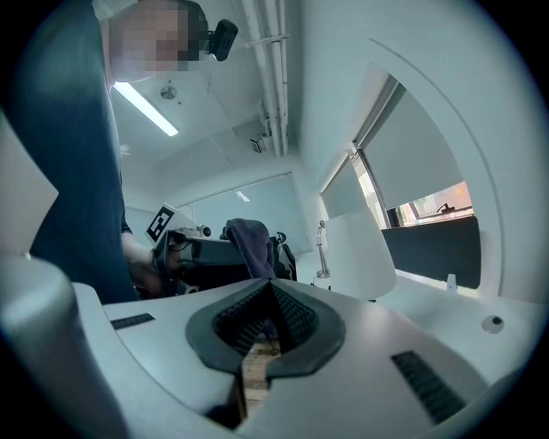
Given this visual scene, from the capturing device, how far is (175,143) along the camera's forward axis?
248.4 cm

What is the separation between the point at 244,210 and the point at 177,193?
2011 millimetres

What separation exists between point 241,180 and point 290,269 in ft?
6.729

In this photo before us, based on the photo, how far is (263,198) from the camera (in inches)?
104.12

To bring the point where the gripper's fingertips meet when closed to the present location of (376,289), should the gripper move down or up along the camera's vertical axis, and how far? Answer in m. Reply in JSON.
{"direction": "down", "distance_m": 0.086}

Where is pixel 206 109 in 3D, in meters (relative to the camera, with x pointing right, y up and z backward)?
(-1.314, 2.090, -1.903)

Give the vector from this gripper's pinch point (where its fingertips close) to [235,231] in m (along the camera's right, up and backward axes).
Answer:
(-0.036, 0.038, -0.032)

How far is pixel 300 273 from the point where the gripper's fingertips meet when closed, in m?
1.195

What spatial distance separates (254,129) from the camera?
2.685 metres

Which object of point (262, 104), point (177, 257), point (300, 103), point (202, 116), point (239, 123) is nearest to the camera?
point (177, 257)

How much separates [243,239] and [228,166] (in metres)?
3.094

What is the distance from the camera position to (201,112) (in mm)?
1944

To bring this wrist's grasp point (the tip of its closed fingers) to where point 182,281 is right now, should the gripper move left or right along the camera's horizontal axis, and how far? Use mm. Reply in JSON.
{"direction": "left", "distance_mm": 121}

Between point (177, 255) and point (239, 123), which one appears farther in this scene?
point (239, 123)

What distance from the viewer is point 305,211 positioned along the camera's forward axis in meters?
2.499

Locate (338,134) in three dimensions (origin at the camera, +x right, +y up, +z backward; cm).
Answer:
(57.2, 74.6, -97.6)

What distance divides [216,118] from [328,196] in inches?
108.27

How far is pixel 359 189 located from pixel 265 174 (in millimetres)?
1978

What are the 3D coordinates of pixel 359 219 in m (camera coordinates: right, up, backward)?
(0.171, -0.005, -0.232)

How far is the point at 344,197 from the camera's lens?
1.503 m

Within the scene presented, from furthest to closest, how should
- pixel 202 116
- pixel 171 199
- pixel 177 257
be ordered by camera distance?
1. pixel 171 199
2. pixel 202 116
3. pixel 177 257

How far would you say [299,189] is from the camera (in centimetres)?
256.5

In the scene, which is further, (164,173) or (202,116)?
(164,173)

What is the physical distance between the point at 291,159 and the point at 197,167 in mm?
2321

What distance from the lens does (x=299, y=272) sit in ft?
4.006

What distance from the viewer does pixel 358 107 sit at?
613 mm

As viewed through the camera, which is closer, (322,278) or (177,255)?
(177,255)
